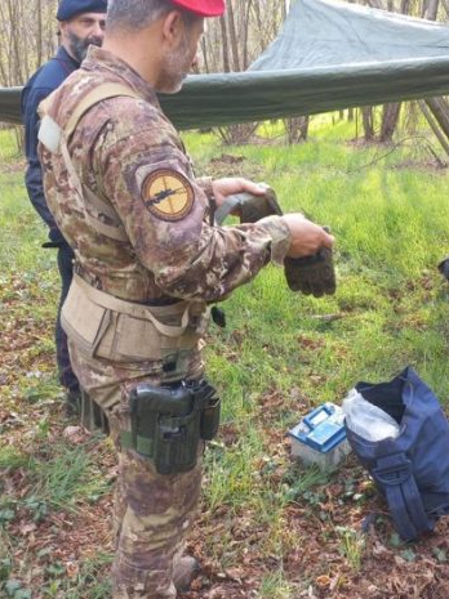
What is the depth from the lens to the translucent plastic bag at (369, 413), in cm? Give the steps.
Edge pixels: (344, 398), (396, 437)
Actual span across the line of sight ≈ 28.4 cm
Apparent span = √((396 − 344)² + (437 − 398)²) = 65 px
Focal length ≈ 610 px
Distance from the camera = focal length × actual span / apparent span = 610 × 28.4 / 65 = 266.5 cm
